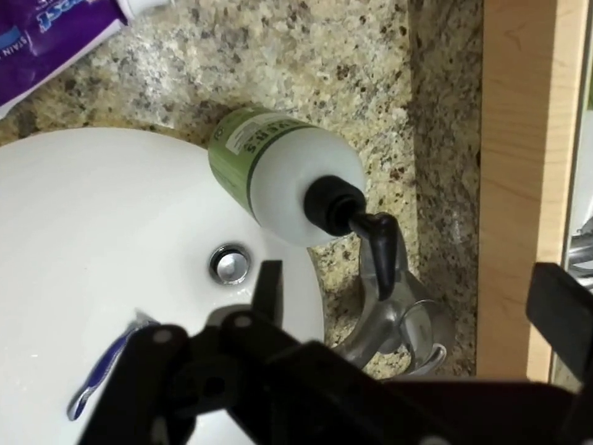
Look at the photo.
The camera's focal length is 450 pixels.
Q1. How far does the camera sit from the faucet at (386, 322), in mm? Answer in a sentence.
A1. The camera is separated from the faucet at (386, 322) by 385 millimetres.

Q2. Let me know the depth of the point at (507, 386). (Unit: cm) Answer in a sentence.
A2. Looking through the camera, the point at (507, 386) is about 9.2 centimetres away.

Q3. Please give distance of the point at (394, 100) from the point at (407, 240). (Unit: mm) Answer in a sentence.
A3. A straight line from the point at (394, 100) to the point at (407, 240) would be 137 millimetres long.

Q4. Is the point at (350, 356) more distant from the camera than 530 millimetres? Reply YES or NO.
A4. NO.

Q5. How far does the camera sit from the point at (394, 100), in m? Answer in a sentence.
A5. Seen from the camera, the point at (394, 100) lies at a depth of 0.383 metres.

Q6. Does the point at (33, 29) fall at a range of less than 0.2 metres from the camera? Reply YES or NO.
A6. NO.

